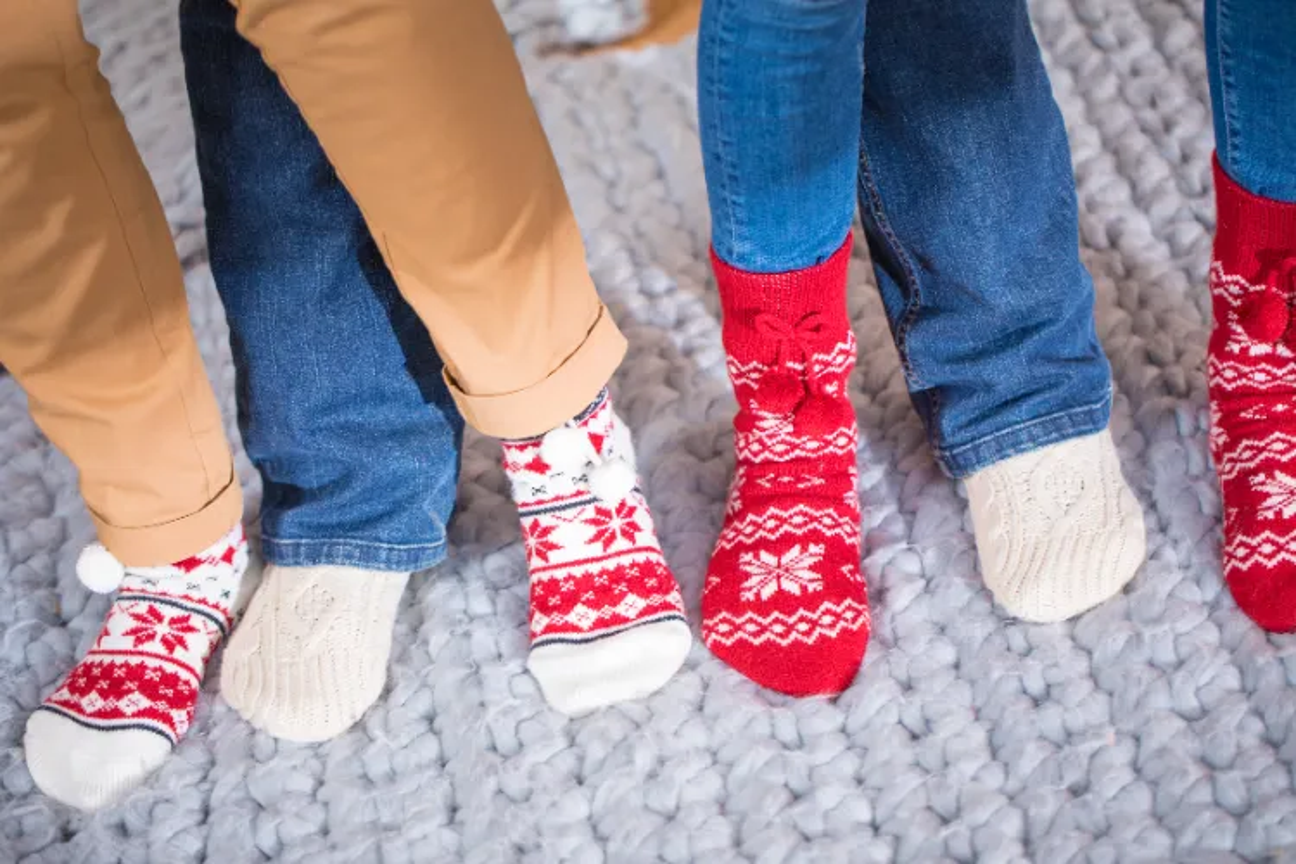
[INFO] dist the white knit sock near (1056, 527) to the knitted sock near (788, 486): 0.16 m
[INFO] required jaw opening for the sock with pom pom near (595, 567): 0.08 m
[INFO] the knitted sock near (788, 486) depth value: 1.23 m
